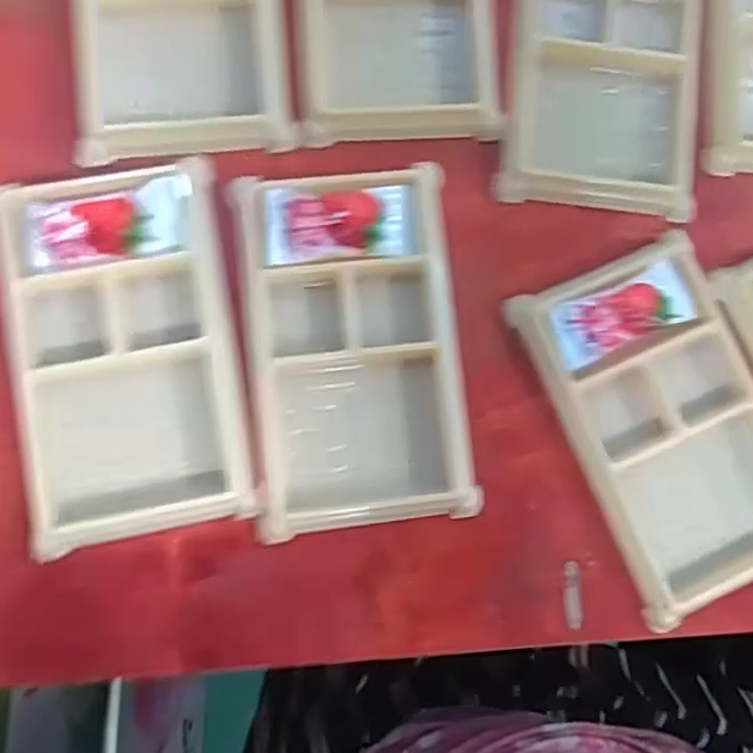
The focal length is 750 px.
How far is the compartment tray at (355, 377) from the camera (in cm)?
28.5
